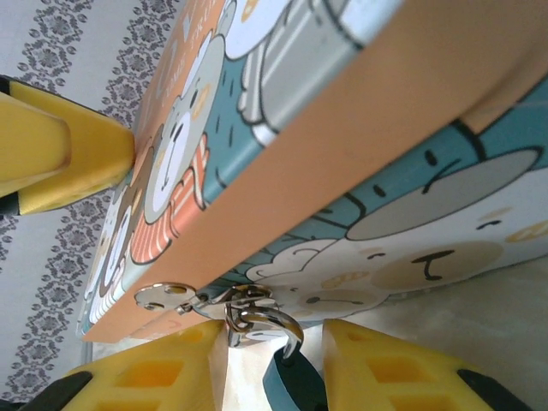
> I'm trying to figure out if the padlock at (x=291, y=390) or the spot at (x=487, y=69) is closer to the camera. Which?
the spot at (x=487, y=69)
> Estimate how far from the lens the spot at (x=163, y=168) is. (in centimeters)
roughly 7.8 cm
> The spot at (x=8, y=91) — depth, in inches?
roughly 5.5 in
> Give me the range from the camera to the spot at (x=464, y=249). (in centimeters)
roughly 6.8 cm
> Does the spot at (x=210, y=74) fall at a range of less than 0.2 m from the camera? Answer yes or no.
yes
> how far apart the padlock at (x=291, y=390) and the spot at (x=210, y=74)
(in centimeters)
roughly 8.8 cm
